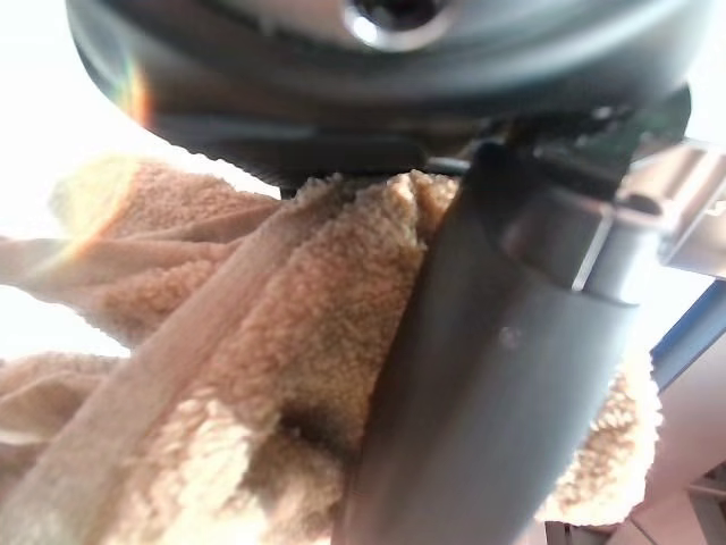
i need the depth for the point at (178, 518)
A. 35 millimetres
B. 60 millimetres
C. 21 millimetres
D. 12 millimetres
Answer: B. 60 millimetres
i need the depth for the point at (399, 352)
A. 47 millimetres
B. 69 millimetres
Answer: B. 69 millimetres
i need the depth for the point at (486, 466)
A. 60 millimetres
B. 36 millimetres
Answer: A. 60 millimetres
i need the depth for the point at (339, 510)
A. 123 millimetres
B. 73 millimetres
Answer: B. 73 millimetres
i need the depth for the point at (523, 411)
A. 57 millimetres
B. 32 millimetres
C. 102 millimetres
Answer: A. 57 millimetres
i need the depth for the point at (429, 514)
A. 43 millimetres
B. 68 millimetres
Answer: B. 68 millimetres
